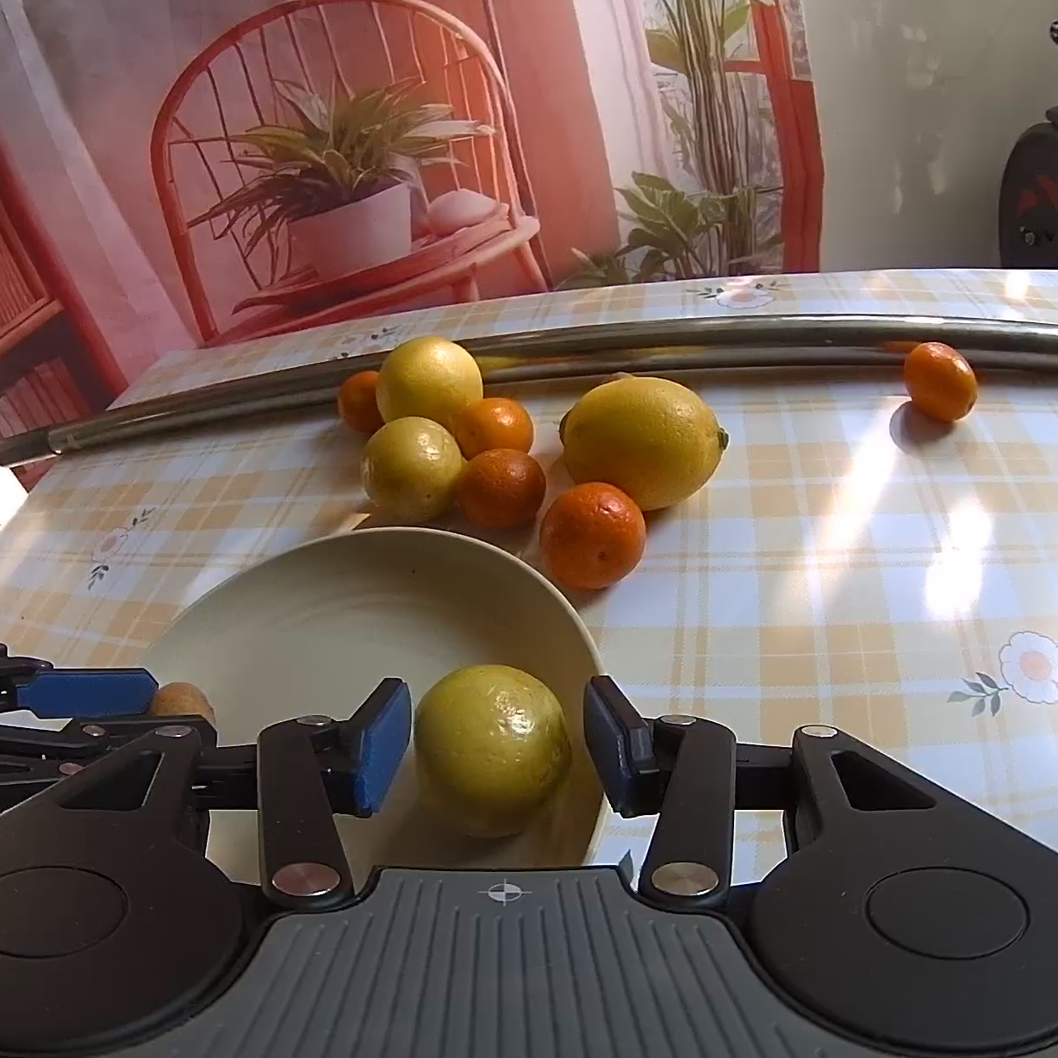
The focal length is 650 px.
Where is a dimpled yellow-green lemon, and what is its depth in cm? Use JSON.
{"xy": [493, 749], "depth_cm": 12.6}
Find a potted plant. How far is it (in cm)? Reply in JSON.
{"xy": [346, 197], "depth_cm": 62.7}
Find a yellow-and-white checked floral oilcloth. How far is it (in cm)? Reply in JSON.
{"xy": [915, 559], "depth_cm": 21.0}
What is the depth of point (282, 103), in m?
0.536
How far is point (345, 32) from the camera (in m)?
0.507
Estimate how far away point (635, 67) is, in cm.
63.2
